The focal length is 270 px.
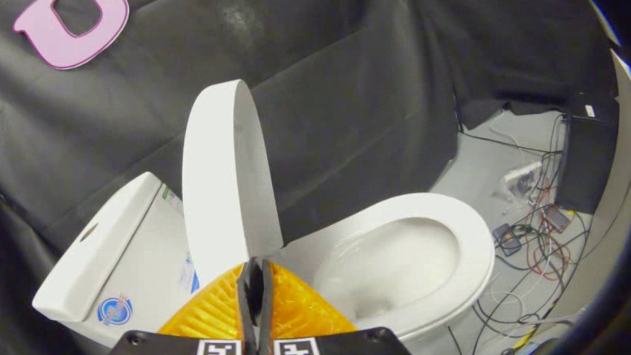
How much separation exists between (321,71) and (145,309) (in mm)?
733

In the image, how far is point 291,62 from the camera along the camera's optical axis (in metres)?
0.64

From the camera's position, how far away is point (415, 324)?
0.29 meters

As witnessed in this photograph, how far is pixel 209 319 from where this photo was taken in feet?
0.27

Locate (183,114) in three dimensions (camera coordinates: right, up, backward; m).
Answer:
(-0.302, 0.170, -0.548)

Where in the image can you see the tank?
[117, 255]

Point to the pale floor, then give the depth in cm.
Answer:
(482, 162), 96.1 cm

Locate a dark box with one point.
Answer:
(584,162)

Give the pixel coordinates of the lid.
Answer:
(225, 174)

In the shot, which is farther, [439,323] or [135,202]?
[135,202]

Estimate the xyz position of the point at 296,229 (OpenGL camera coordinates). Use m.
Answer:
(-0.053, -0.183, -0.804)

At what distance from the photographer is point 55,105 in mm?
363

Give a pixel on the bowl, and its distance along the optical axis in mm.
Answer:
[393,267], 522 mm

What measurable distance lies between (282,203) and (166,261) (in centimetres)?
44.2

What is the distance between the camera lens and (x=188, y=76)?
521 mm

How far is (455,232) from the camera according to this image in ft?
1.27

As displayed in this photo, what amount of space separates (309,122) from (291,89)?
11.5 cm

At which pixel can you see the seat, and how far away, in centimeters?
(478,243), 34.8 centimeters

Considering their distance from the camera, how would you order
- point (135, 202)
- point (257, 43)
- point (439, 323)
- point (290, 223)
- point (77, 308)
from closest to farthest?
1. point (77, 308)
2. point (439, 323)
3. point (135, 202)
4. point (257, 43)
5. point (290, 223)

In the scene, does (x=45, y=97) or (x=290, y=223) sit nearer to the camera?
(x=45, y=97)

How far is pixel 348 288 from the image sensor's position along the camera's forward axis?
0.53 m

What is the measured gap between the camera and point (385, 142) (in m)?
0.86

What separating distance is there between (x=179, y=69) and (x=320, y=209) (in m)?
0.60
